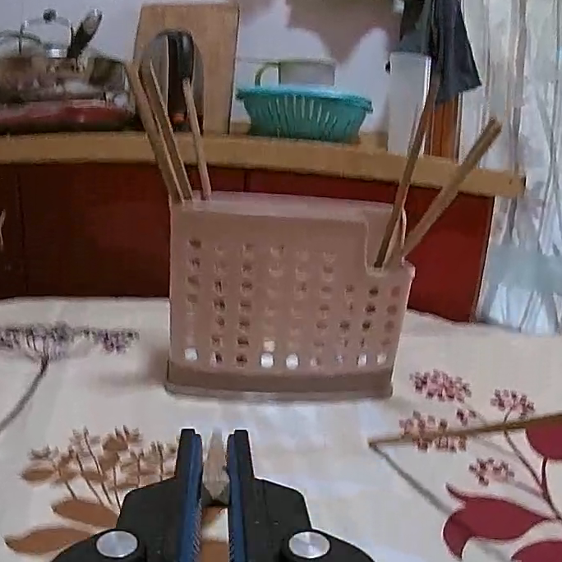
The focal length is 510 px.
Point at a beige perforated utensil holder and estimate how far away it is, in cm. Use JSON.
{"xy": [281, 308], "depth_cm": 36.1}
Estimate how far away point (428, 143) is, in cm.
112.6
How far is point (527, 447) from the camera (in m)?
0.322
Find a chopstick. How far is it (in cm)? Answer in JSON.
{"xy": [495, 427], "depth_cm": 35.2}
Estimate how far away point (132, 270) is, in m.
0.785
